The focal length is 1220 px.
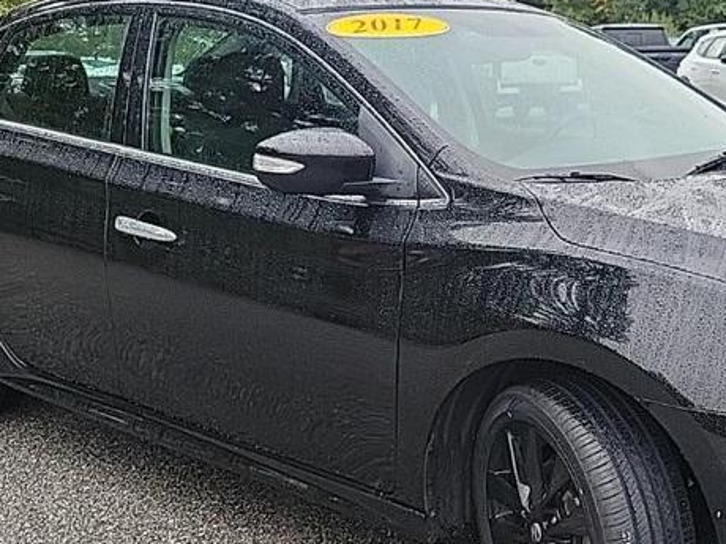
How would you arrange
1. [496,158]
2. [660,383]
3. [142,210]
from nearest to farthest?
[660,383] → [496,158] → [142,210]

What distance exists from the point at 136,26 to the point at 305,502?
148 cm

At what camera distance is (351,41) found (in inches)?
126

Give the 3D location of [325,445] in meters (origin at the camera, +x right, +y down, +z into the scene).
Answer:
(-0.09, 0.44, 3.06)

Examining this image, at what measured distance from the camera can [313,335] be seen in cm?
301

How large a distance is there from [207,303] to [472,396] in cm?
88

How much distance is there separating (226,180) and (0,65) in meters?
1.38

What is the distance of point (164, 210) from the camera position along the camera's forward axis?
340 centimetres

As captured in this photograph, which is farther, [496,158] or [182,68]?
[182,68]

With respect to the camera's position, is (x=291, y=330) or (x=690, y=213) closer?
(x=690, y=213)

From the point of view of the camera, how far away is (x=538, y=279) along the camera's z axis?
2.54 m

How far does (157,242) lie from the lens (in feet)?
11.2

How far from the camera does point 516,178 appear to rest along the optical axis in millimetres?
2792

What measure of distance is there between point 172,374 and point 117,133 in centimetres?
73

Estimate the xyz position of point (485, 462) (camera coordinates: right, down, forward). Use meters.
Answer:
(0.28, 0.43, 2.74)

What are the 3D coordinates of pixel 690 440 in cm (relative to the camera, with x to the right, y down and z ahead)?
(63, 32, 227)

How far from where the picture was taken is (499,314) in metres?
2.58

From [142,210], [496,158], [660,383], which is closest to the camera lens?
[660,383]

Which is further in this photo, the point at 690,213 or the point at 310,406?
the point at 310,406

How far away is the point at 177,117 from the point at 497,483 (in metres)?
1.44

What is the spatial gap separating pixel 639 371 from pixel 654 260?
9.2 inches

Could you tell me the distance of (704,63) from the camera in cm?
1753

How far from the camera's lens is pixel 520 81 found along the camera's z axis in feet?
11.0
